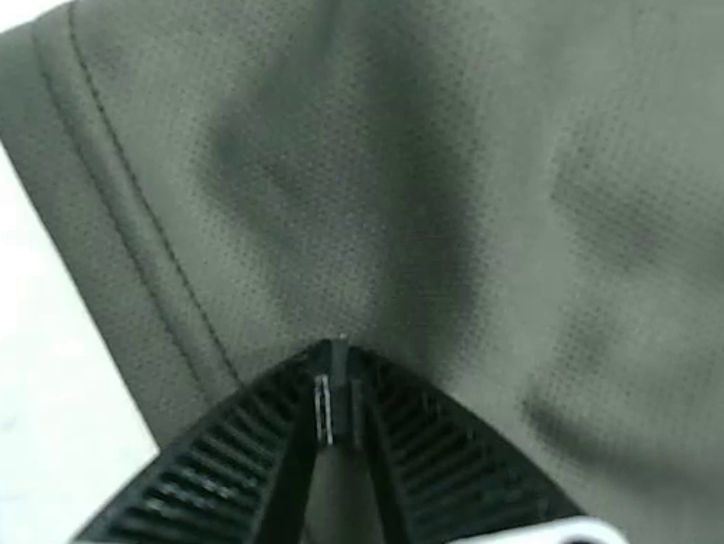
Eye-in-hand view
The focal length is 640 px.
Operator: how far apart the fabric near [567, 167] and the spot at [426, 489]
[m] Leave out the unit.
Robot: 0.066
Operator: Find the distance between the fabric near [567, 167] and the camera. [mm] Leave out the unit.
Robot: 120
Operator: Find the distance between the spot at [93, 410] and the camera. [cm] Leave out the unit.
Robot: 13.5
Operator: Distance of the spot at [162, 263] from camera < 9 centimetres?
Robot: no
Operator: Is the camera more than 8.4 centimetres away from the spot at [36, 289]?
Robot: yes
